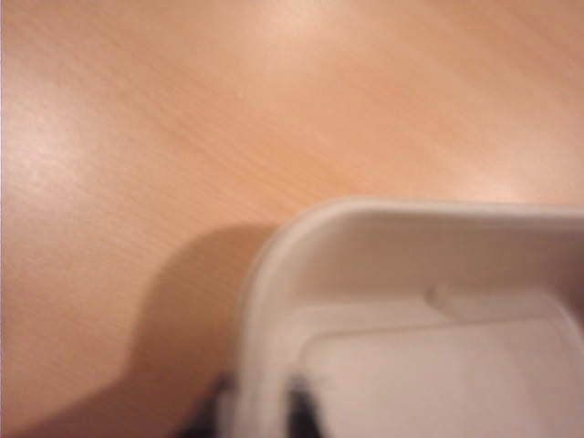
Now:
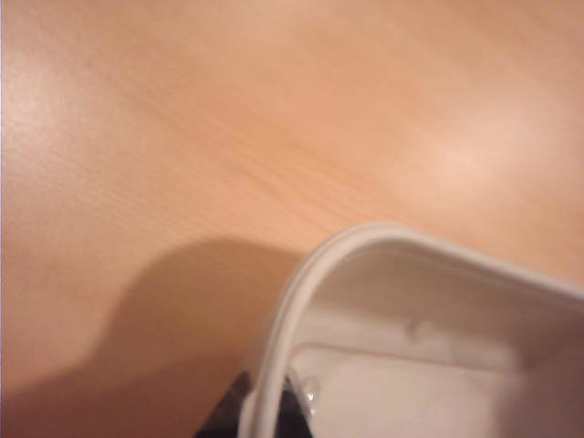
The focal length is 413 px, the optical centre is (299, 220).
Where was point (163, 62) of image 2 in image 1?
[201, 97]
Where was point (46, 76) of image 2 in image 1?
[80, 107]
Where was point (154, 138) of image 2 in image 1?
[188, 173]
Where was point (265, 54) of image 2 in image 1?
[303, 91]
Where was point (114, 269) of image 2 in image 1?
[139, 316]
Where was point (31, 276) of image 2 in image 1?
[47, 323]
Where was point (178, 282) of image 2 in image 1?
[208, 332]
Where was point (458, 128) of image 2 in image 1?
[505, 169]
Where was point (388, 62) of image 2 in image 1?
[429, 101]
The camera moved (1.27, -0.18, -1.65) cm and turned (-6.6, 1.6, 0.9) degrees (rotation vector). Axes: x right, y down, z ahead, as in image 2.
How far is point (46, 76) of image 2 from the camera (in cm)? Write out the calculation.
In image 1: (80, 107)
Lens distortion: small
Corrected for the turn = (80, 107) rotated by (6.6, -1.6, -0.9) degrees = (54, 55)
Shift in y = 55 - 76 = -21 px
Pixels from centre = 55 - 220 = -165 px
Depth = (focal length * move down - pixels from centre * move ahead) / shift = (413 * (-0.18) - (-165) * (-1.65)) / (-21) = (-74.34 - 272.25) / (-21) = -346.59 / (-21) = 16.5 cm
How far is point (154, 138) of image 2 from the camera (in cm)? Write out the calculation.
In image 1: (188, 173)
Lens distortion: small
Corrected for the turn = (188, 173) rotated by (6.6, -1.6, -0.9) degrees = (172, 125)
Shift in x = 172 - 154 = 18 px
Pixels from centre = 172 - 299 = -127 px
Depth = (focal length * move right - pixels from centre * move ahead) / shift = (413 * 1.27 - (-127) * (-1.65)) / 18 = (524.51 - 209.55) / 18 = 314.96 / 18 = 17.5 cm
